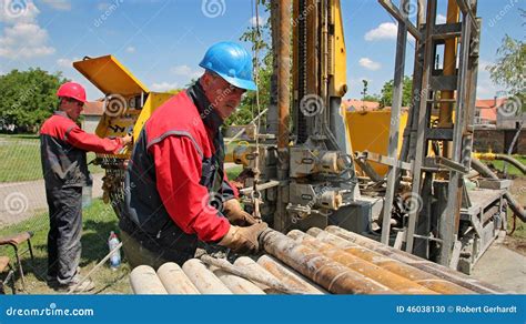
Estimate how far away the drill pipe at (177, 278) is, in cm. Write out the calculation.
Edge pixels: (165, 263), (189, 294)
Actual span ≈ 23.1 cm
Apparent span = sqrt((189 - 165)^2 + (294 - 263)^2) = 39 px
Focal length ≈ 430 px
Distance = focal length * actual span / apparent span = 430 * 23.1 / 39 = 254.7 cm
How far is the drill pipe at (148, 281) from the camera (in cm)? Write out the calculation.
Edge pixels: (131, 288), (165, 288)
Actual span ≈ 19.6 cm
Apparent span = 165 - 131 = 34 px
Distance = focal length * actual span / apparent span = 430 * 19.6 / 34 = 247.9 cm
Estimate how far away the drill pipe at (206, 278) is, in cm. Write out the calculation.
Edge pixels: (189, 260), (223, 294)
Actual span ≈ 28.6 cm
Apparent span = sqrt((223 - 189)^2 + (294 - 260)^2) = 48 px
Distance = focal length * actual span / apparent span = 430 * 28.6 / 48 = 256.2 cm
